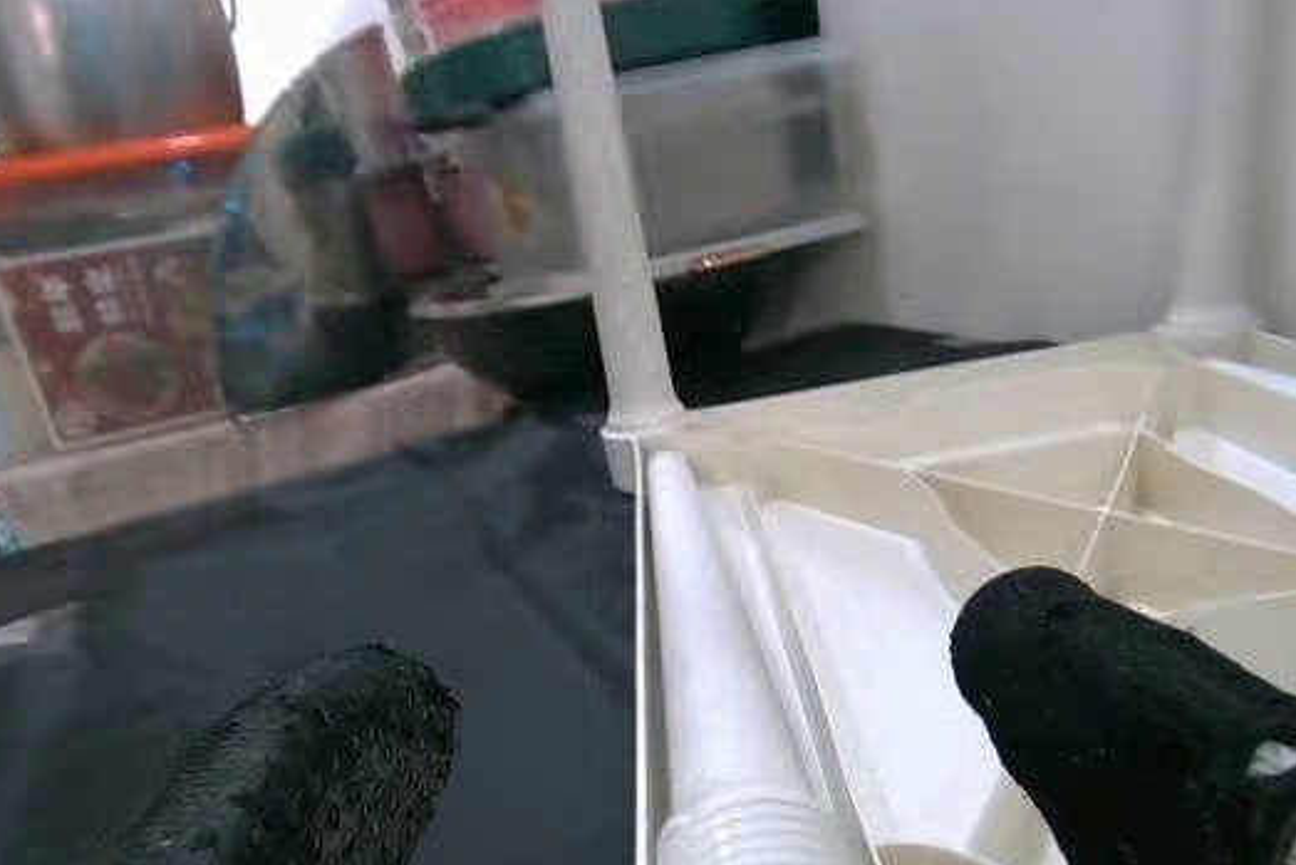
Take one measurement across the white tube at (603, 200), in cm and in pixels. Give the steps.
True span ≈ 3.2 cm
Edge pixels: (575, 205), (634, 195)
Apparent span = √((634 − 575)² + (205 − 195)²) = 60 px
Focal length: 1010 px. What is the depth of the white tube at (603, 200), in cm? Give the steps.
Depth = focal length × true span / apparent span = 1010 × 3.2 / 60 = 53.9 cm
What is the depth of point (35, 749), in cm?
41.4
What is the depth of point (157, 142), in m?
0.935
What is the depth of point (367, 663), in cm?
9.2
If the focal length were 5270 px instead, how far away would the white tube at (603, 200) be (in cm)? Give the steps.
Depth = focal length × true span / apparent span = 5270 × 3.2 / 60 = 281.1 cm
